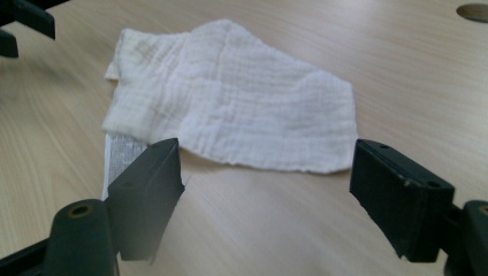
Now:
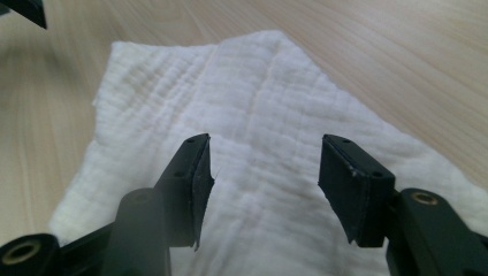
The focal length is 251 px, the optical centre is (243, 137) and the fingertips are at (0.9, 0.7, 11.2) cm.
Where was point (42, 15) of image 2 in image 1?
[53, 28]
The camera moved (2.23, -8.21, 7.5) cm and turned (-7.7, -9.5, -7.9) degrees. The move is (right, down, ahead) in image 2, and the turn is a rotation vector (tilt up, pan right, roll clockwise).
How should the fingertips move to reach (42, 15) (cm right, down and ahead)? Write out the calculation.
Same point in image 1: (53, 28)
Lens distortion: small
Without the rotation = (53, 28) rotated by (7.7, 9.5, 7.9) degrees = (119, -23)
Shift in x = 119 - 42 = 77 px
Pixels from centre = 119 - 243 = -124 px
Depth = (focal length * move right - pixels from centre * move ahead) / shift = (251 * 2.23 - (-124) * 7.5) / 77 = (559.73 - (-930)) / 77 = 1489.73 / 77 = 19.3 cm
Right of the camera ~ -15.6 cm
Down from the camera ~ -9.5 cm
From the fingertips = (right, down, depth) - fingertips = (-15.6, -9.5, 19.3) - (0.9, 0.7, 11.2) = (-16.5, -10.2, 8.1) cm
If I closed now, would that point be between the fingertips? no
